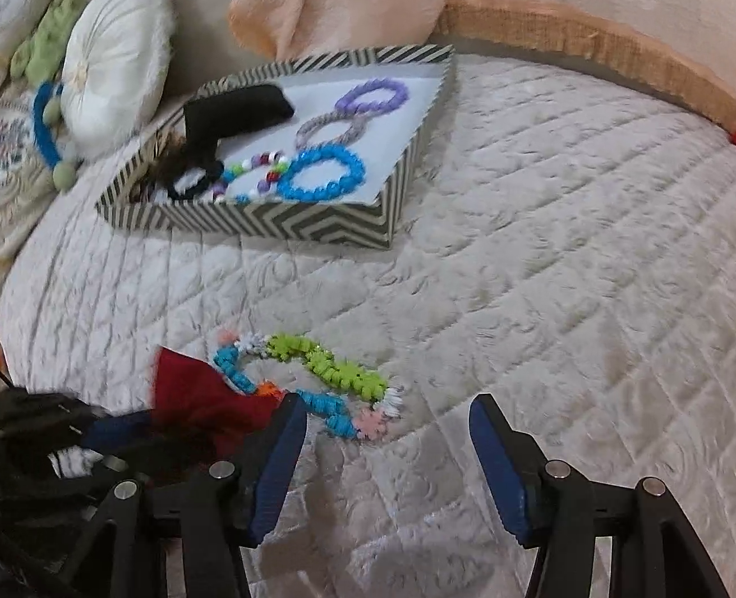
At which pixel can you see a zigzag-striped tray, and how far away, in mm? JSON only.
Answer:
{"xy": [322, 227], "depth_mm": 183}

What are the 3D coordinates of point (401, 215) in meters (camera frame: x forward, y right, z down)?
(0.198, 0.019, -0.049)

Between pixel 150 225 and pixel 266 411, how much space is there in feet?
0.722

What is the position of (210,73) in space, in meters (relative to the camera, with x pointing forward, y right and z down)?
(0.501, -0.299, -0.426)

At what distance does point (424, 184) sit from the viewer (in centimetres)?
20.8

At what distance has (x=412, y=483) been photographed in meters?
0.123

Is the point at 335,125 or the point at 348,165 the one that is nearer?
the point at 348,165

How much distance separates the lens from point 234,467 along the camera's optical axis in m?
0.075

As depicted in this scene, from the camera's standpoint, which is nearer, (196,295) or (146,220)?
(196,295)

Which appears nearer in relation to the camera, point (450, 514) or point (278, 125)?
point (450, 514)

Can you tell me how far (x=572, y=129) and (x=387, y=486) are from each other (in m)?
0.267

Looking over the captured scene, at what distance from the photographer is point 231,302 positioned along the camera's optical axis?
19.6 cm

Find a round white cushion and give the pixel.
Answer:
[115, 67]

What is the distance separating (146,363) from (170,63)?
0.633 meters

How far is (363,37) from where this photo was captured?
0.322 metres

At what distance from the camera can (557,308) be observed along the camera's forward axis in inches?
5.77

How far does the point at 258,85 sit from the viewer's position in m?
0.275

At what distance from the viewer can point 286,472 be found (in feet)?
0.296
